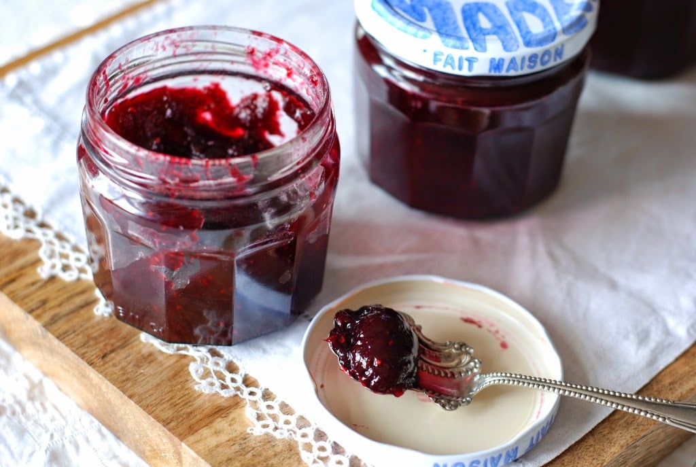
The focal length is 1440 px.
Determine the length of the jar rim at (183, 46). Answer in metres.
Approx. 0.078 m.
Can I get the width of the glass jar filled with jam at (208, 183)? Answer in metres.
Approx. 0.083 m.
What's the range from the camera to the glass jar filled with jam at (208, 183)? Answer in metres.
Approx. 0.435 m.
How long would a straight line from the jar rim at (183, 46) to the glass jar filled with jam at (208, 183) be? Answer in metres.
Approx. 0.076 m.
